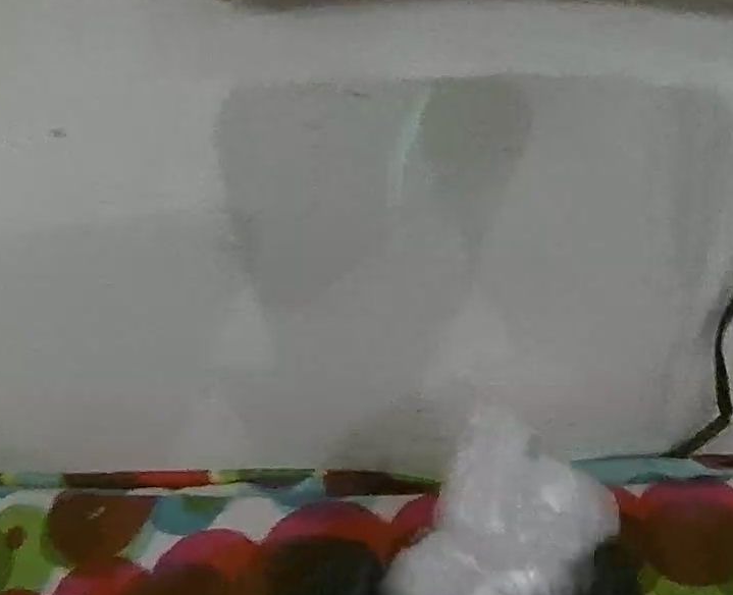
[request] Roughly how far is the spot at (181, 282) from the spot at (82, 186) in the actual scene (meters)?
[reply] 0.027 m
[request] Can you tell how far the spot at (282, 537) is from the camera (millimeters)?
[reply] 144 mm
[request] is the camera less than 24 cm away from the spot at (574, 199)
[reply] yep
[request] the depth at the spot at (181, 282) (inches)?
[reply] 4.7 in
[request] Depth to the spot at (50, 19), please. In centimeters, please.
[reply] 8.4 cm
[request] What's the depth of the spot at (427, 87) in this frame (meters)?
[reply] 0.089 m
